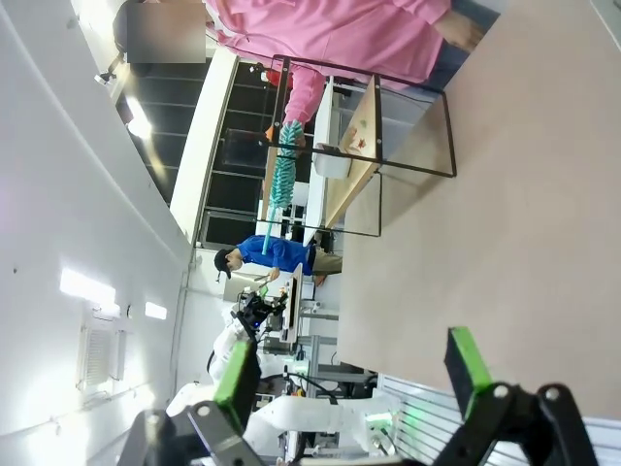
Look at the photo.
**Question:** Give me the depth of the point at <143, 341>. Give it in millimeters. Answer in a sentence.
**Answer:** Seen from the camera, the point at <143, 341> lies at a depth of 3697 mm.

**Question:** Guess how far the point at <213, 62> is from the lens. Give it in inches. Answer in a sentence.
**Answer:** The camera is separated from the point at <213, 62> by 175.5 in.

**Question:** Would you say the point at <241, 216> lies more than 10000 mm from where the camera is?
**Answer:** Nope.

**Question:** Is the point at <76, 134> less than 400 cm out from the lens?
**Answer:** Yep.

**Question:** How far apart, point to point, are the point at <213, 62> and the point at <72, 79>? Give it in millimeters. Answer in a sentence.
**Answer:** The estimated distance from the point at <72, 79> to the point at <213, 62> is 3043 mm.

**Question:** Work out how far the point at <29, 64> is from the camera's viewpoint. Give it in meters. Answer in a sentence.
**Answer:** The distance from the camera to the point at <29, 64> is 1.347 m.

